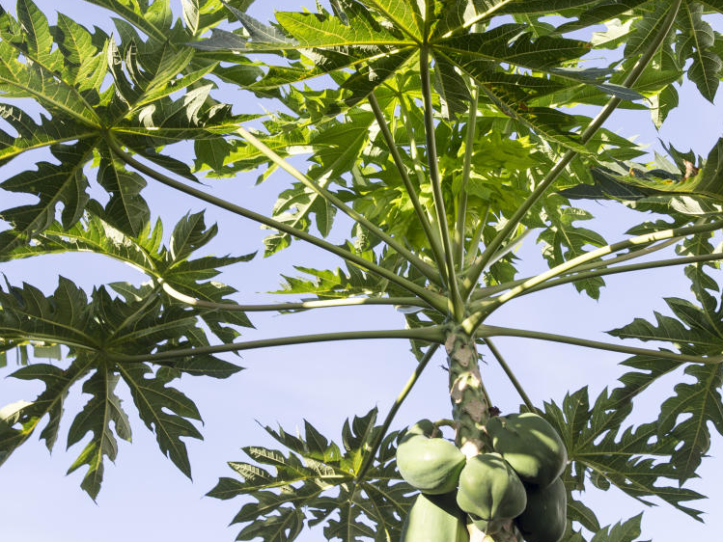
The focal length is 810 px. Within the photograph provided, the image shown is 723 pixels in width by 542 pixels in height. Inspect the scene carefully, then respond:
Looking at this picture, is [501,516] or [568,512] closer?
[501,516]

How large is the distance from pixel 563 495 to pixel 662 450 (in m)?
0.98

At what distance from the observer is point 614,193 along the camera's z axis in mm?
2344

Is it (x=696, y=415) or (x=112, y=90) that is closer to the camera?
(x=112, y=90)

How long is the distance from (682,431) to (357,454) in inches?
49.7

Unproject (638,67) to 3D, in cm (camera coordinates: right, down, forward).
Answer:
(82, -61, 244)

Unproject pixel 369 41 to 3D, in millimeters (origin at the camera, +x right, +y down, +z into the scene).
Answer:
(20, -606, 2136)

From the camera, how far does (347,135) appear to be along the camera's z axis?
340 centimetres

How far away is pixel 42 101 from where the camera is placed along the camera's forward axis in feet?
7.87

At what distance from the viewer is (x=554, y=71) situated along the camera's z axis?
6.88 ft

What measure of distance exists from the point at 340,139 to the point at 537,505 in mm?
1749

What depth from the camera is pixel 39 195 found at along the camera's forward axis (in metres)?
2.52

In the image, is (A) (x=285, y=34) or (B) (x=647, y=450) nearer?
(A) (x=285, y=34)

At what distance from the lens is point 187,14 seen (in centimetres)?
275

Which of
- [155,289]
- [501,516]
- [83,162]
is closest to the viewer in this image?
[501,516]

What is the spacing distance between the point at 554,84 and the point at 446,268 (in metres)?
0.74

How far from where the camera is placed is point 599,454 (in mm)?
3194

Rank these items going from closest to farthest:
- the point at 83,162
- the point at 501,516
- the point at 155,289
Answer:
the point at 501,516 < the point at 83,162 < the point at 155,289

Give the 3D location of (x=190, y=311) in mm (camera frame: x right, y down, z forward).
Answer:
(-660, 158, 3130)

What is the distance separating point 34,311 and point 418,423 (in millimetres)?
1457

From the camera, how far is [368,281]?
3.76 m

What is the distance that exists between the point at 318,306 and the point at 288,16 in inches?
46.3

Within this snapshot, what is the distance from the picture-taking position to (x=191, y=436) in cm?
321
